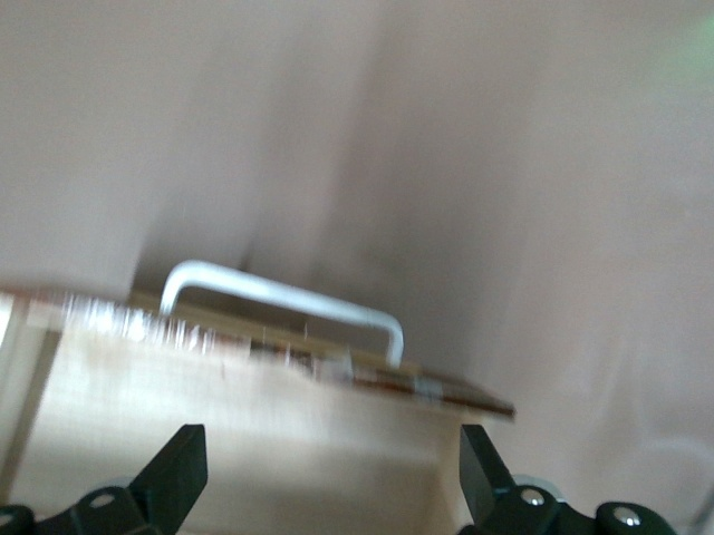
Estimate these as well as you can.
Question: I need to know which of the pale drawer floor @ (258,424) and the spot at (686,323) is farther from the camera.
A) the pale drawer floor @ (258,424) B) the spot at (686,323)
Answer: B

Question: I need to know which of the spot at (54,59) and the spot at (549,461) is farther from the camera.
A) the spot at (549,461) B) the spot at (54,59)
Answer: A

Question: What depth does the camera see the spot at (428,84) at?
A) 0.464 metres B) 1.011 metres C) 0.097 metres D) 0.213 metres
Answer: A

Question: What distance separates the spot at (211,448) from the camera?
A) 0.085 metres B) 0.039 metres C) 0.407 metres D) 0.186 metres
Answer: C

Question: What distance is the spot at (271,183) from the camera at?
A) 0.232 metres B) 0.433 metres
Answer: B

